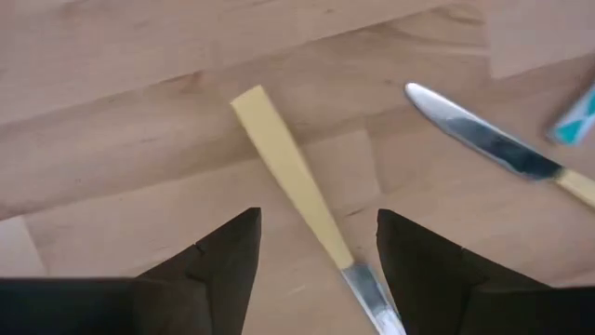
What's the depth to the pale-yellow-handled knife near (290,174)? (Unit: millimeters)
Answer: Approximately 158 mm.
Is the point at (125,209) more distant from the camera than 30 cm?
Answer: No.
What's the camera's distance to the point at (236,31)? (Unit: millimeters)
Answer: Approximately 153 mm.
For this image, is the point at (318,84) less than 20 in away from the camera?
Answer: Yes.
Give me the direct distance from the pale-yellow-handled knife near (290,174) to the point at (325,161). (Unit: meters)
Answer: Approximately 0.023 m.
